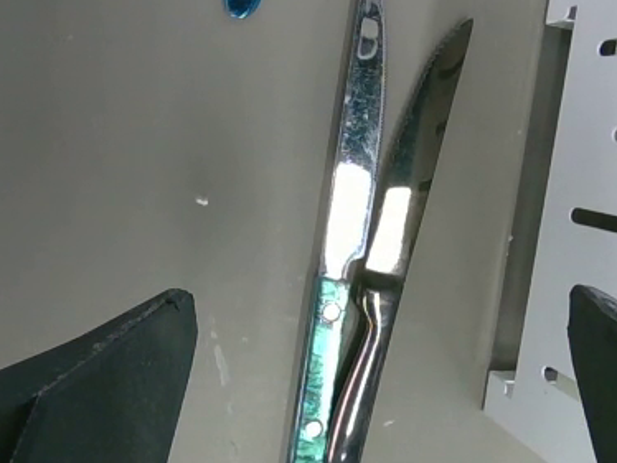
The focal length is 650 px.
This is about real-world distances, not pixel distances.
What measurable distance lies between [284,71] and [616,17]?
12.0cm

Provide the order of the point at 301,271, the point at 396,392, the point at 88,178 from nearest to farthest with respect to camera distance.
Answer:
1. the point at 88,178
2. the point at 301,271
3. the point at 396,392

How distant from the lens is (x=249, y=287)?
9.39 inches

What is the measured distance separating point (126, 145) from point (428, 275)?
125 millimetres

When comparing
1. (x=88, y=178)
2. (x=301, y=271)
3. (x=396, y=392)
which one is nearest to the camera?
(x=88, y=178)

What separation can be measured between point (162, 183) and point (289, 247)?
51 millimetres

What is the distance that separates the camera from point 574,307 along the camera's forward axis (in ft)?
0.459

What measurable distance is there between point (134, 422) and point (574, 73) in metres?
0.202

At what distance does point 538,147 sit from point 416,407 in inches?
4.80

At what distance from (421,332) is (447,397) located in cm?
3.4

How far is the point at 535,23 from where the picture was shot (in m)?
0.255

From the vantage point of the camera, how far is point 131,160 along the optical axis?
0.719ft

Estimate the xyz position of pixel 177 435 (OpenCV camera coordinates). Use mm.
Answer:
(-47, 74, 240)

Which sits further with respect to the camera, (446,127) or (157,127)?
(446,127)

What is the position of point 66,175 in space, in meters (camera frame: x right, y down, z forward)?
(-0.077, -0.018, 0.214)

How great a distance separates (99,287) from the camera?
0.223 metres

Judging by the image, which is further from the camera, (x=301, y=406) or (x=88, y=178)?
(x=301, y=406)

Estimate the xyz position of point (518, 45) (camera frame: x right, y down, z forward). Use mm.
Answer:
(86, -76, 255)

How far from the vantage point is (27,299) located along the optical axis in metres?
0.217

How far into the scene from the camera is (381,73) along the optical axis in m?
0.236

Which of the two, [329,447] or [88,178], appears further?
[329,447]

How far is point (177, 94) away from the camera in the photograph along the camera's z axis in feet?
0.721

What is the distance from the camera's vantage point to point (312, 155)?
237 mm
